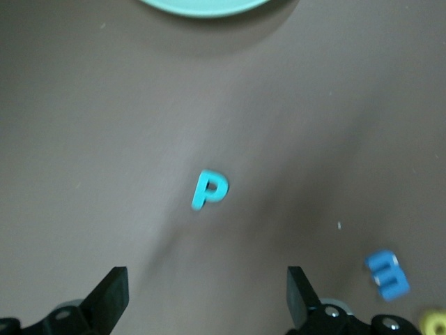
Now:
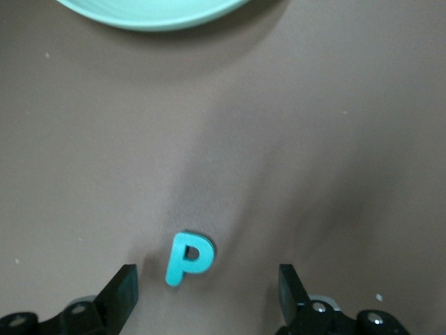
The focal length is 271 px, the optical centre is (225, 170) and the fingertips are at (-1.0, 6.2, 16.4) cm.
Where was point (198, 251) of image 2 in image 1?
[216, 186]
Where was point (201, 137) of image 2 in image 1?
[222, 102]
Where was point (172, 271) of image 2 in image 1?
[196, 199]
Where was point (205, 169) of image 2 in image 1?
[225, 126]
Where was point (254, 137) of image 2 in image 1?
[262, 105]
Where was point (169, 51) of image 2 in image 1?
[202, 33]
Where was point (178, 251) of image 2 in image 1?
[202, 184]
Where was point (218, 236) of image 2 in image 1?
[232, 175]
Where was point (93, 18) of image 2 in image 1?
[143, 1]
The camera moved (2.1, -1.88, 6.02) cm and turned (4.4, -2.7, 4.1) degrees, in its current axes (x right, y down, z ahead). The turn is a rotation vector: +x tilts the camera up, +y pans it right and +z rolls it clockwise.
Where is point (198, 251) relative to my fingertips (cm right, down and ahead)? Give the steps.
In image 1: (216, 186)
Lens distortion: small
With the camera's turn undone = (216, 186) rotated by (-4.4, 2.7, -4.1) degrees = (231, 207)
Shift in y = 207 - 251 = -44 px
Pixels from centre = 207 - 170 = 37 px
Depth = (focal length · move down - pixels from centre · move ahead) / shift = (271 · (-1.88) - 37 · 6.02) / (-44) = (-509.48 - 222.74) / (-44) = -732.22 / (-44) = 16.6 cm
Right of the camera = (x - centre x) · depth / focal length = (198 - 225) · 16.6 / 271 = -1.7 cm
Down from the camera = (y - centre y) · depth / focal length = (251 - 170) · 16.6 / 271 = 5.0 cm
Offset = (right, down, depth) - fingertips = (-1.7, 5.0, 16.6) - (-1.0, 6.2, 16.4) = (-0.7, -1.2, 0.2) cm
Is that point where the fingertips would close? maybe
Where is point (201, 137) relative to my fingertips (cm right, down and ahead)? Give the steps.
In image 1: (222, 102)
Lens distortion: small
With the camera's turn undone = (222, 102) rotated by (-4.4, 2.7, -4.1) degrees = (231, 124)
Shift in x = 231 - 201 = 30 px
Pixels from centre = 231 - 225 = 6 px
Depth = (focal length · move right - pixels from centre · move ahead) / shift = (271 · 2.1 - 6 · 6.02) / 30 = (569.1 - 36.12) / 30 = 532.98 / 30 = 17.8 cm
Right of the camera = (x - centre x) · depth / focal length = (201 - 225) · 17.8 / 271 = -1.6 cm
Down from the camera = (y - centre y) · depth / focal length = (137 - 170) · 17.8 / 271 = -2.2 cm
Offset = (right, down, depth) - fingertips = (-1.6, -2.2, 17.8) - (-1.0, 6.2, 16.4) = (-0.6, -8.4, 1.4) cm
Is that point where the fingertips would close? no
